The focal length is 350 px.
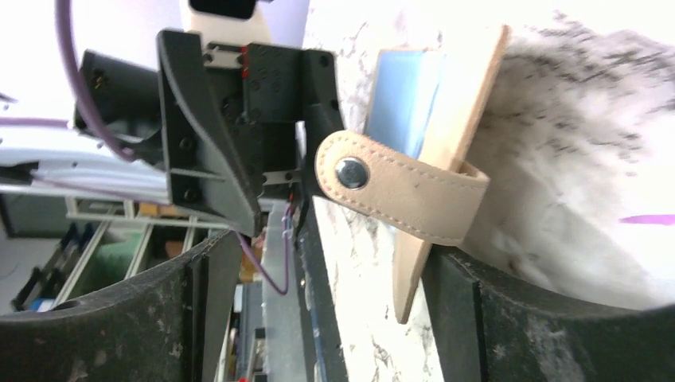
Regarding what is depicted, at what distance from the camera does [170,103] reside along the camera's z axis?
19.2 centimetres

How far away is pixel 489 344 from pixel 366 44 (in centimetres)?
27.1

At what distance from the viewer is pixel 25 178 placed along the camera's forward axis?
0.41m

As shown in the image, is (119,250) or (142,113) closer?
(142,113)

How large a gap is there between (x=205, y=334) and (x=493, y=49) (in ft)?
0.39

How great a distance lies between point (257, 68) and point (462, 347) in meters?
0.20

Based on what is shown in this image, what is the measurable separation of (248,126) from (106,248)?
281.7 centimetres

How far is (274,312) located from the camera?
656 mm

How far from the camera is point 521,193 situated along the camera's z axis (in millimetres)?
119

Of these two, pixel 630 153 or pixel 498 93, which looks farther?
pixel 498 93

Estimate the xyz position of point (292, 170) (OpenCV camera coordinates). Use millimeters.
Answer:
(-35, -17, 257)

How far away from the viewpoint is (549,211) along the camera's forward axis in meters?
0.11

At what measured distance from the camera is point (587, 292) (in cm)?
9.4

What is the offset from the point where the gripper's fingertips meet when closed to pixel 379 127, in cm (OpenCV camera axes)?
(3.1, -6.1, 7.5)

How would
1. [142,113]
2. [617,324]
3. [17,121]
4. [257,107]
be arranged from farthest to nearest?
[17,121] > [142,113] > [257,107] > [617,324]

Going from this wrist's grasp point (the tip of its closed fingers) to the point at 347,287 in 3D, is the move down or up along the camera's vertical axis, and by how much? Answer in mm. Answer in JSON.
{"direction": "down", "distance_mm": 60}

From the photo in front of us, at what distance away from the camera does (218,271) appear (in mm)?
119

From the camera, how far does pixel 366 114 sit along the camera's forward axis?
25.8 cm

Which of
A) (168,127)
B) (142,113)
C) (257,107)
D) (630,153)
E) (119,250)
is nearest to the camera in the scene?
(630,153)

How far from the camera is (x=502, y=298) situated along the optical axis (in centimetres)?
7.3

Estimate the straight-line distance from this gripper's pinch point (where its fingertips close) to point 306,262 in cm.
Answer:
30.7

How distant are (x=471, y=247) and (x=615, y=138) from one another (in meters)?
0.07

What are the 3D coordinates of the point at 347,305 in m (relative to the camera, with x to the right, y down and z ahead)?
(0.007, 0.093, 0.284)

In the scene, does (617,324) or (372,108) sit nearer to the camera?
(617,324)

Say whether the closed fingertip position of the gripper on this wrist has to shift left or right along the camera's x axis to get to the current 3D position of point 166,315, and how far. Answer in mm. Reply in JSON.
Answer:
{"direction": "left", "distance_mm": 37}

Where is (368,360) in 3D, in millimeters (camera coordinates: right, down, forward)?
(20, 112, 231)

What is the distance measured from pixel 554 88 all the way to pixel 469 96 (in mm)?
33
